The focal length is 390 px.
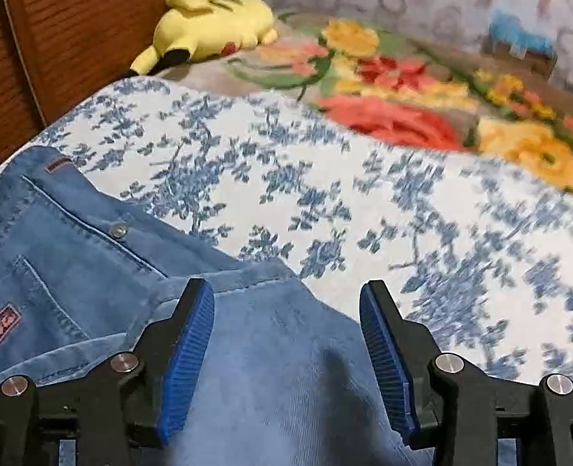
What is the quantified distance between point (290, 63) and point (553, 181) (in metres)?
0.71

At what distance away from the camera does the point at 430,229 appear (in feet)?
1.04

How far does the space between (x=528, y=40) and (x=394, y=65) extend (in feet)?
2.81

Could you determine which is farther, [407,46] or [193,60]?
[407,46]

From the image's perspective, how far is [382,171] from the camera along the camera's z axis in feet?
1.16

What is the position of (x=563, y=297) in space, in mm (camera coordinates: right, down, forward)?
(229, 58, 271)

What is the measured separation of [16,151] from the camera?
0.71m

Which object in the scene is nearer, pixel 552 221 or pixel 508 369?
pixel 508 369

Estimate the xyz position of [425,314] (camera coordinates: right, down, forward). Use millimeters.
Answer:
(99, 60, 270)

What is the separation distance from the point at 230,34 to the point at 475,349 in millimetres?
921

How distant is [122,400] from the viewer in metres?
0.07

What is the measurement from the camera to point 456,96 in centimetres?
91.9

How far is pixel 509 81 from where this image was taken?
100.1 cm

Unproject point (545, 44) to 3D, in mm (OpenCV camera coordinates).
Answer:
(1134, -790, 1320)

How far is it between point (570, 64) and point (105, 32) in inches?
72.27

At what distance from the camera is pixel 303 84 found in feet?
2.98

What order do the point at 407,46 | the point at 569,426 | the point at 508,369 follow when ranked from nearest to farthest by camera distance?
the point at 569,426, the point at 508,369, the point at 407,46

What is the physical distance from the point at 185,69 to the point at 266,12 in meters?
0.33

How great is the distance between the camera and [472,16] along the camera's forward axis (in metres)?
1.49

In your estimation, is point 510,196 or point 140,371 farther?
point 510,196

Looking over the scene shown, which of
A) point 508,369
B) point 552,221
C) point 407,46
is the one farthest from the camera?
point 407,46

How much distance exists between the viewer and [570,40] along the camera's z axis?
1291 mm

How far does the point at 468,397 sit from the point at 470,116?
936 millimetres
